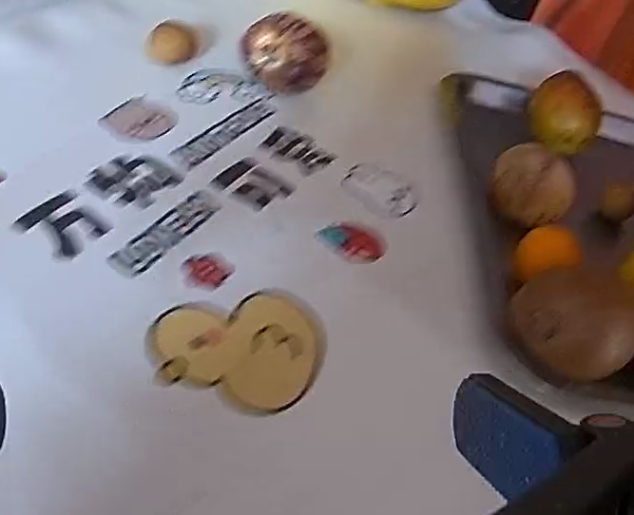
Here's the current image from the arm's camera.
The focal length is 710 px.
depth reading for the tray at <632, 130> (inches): 20
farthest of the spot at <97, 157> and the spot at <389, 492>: spot at <97, 157>
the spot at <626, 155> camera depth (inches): 19
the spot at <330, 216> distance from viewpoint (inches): 13
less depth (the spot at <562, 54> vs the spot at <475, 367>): spot at <475, 367>
